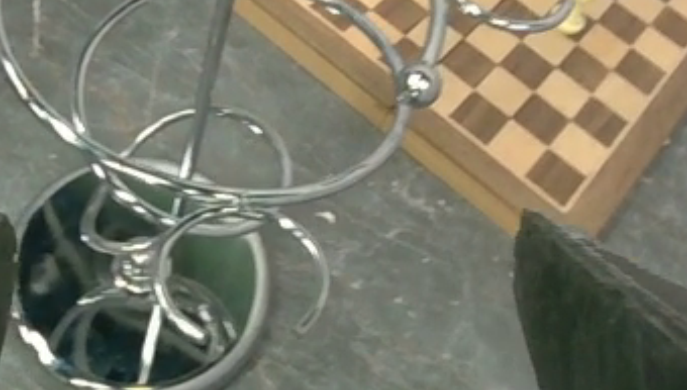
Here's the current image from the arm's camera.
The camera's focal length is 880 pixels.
Of the spot at pixel (156, 283) and the spot at pixel (593, 231), the shallower in depth is the spot at pixel (156, 283).
The spot at pixel (85, 294) appears at a camera distance of 451 mm.
The straight-line distance between the spot at pixel (85, 294) and the spot at pixel (156, 283) is 37 mm.
The image puts the spot at pixel (641, 178) at a depth of 606 mm.
The depth of the spot at pixel (568, 382) is 128 mm.
Relative to the camera, the spot at pixel (336, 354) sits at a depth of 490 mm.
The depth of the spot at pixel (477, 158) is 549 mm.
